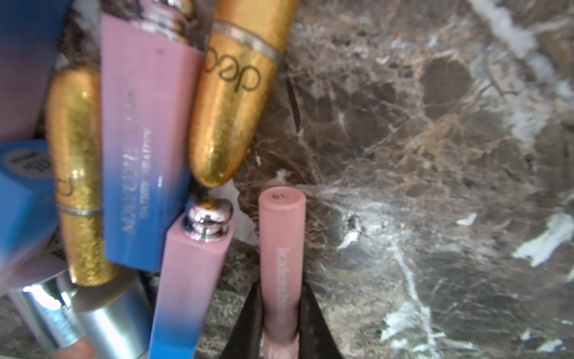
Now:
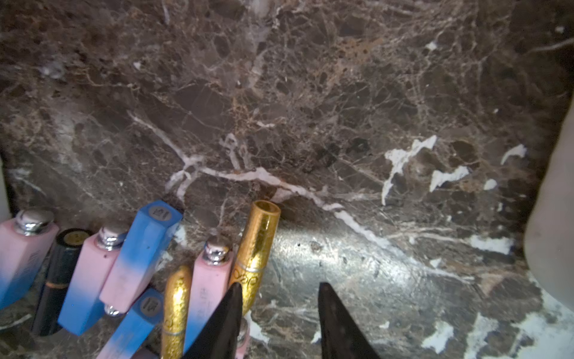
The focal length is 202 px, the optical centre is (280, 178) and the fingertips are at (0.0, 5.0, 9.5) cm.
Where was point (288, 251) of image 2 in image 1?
[321, 59]
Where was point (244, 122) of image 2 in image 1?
out of view
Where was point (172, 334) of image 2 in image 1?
[78, 214]
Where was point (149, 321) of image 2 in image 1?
[27, 185]
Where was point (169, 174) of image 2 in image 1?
out of view
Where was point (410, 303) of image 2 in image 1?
[524, 181]
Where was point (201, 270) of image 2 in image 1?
[117, 36]
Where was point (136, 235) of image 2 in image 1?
out of view
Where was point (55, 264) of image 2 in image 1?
out of view
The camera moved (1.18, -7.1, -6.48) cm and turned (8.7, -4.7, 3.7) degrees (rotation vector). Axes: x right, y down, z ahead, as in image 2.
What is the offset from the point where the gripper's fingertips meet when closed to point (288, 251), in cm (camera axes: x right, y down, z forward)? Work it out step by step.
In image 1: (321, 59)
Lens distortion: small
With the camera's turn undone = (321, 59) rotated by (-8.7, 4.7, -3.7) degrees = (328, 93)
Shift in y = 93 - 251 = -158 px
Pixels from centre = 93 - 178 = -85 px
Depth = (focal length × move down - pixels from centre × move ahead) / shift = (202 × (-7.1) - (-85) × (-6.48)) / (-158) = (-1434.2 - 550.8) / (-158) = -1985 / (-158) = 12.6 cm
Right of the camera ≈ 0.5 cm
Down from the camera ≈ 4.2 cm
Offset = (right, down, depth) - fingertips = (0.5, 4.2, 12.6) - (0.0, 5.0, 9.5) = (0.5, -0.8, 3.1) cm
If I closed now, would that point be between the fingertips? no
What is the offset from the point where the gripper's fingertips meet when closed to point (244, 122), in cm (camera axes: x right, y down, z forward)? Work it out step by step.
In image 1: out of view, so can't triangulate
Estimated depth ≈ 11.8 cm
Right of the camera ≈ -2.1 cm
Down from the camera ≈ -3.1 cm
Offset = (right, down, depth) - fingertips = (-2.1, -3.1, 11.8) - (0.0, 5.0, 9.5) = (-2.1, -8.1, 2.3) cm
If I closed now, would that point be between the fingertips? no
